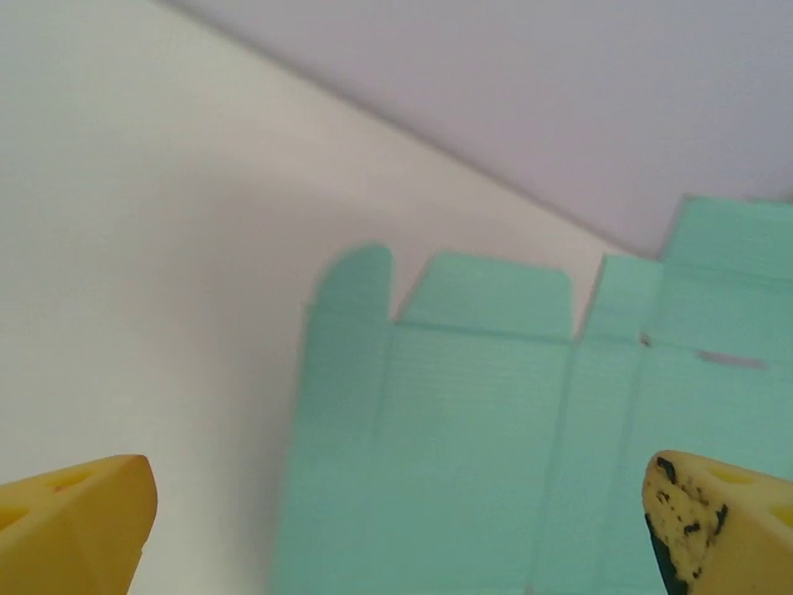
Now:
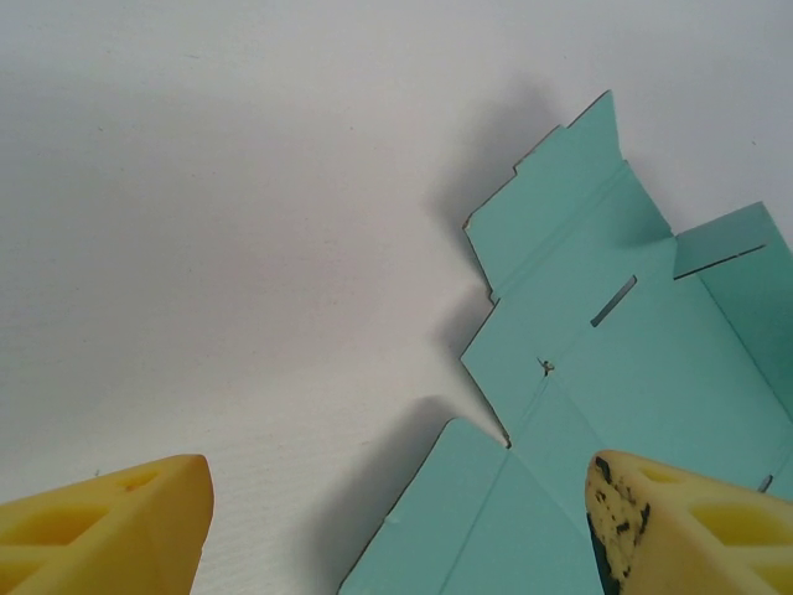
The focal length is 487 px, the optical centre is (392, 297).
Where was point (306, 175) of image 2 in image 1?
[255, 324]
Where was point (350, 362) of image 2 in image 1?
[260, 427]
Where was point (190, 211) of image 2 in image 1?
[190, 332]
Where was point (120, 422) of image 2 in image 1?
[131, 429]
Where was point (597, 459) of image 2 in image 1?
on the gripper
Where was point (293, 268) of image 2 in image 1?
[238, 370]
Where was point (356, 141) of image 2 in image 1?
[286, 311]
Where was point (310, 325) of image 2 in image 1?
[241, 402]
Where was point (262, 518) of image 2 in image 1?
[191, 502]
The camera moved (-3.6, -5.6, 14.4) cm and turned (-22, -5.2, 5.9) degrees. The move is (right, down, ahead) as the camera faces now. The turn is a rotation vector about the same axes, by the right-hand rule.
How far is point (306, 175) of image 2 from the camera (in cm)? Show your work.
Same point in image 1: (255, 324)
Lens distortion: small
Corrected for the turn = (255, 324) rotated by (22, 5.2, -5.9) degrees = (290, 145)
Shift in y = 145 - 175 = -30 px
Pixels from centre = 145 - 297 = -152 px
Depth = (focal length × move down - pixels from centre × move ahead) / shift = (487 × (-5.6) - (-152) × 14.4) / (-30) = (-2727.2 - (-2188.8)) / (-30) = -538.4 / (-30) = 17.9 cm
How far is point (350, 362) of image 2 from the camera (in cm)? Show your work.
Same point in image 1: (260, 427)
Lens distortion: small
Corrected for the turn = (260, 427) rotated by (22, 5.2, -5.9) degrees = (314, 246)
Shift in y = 246 - 362 = -116 px
Pixels from centre = 246 - 297 = -51 px
Depth = (focal length × move down - pixels from centre × move ahead) / shift = (487 × (-5.6) - (-51) × 14.4) / (-116) = (-2727.2 - (-734.4)) / (-116) = -1992.8 / (-116) = 17.2 cm
